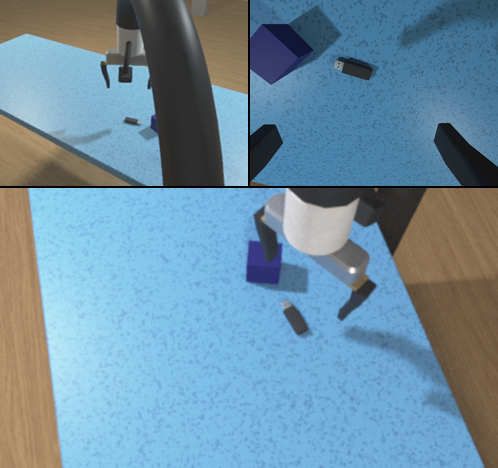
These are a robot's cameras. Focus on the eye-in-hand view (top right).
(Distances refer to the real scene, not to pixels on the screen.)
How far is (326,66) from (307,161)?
20.9 centimetres

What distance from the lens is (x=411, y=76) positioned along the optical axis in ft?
0.687

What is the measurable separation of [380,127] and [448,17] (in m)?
0.195

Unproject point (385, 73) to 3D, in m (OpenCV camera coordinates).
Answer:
(0.017, -0.029, 0.206)

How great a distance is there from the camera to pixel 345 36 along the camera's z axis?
18.0cm

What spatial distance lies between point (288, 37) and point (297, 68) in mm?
53

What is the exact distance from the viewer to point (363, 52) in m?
0.190

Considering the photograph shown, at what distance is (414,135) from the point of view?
264mm

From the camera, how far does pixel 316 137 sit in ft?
0.833

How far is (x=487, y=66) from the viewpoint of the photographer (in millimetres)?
208

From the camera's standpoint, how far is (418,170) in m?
0.315

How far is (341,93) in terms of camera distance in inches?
8.53

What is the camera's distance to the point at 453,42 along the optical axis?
0.625 ft

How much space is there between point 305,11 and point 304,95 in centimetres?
11.6

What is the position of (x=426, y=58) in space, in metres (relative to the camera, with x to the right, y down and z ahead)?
(0.076, -0.050, 0.198)

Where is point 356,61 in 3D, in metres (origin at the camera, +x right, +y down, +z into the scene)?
(-0.026, -0.044, 0.195)

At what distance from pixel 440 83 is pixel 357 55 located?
13.8 centimetres
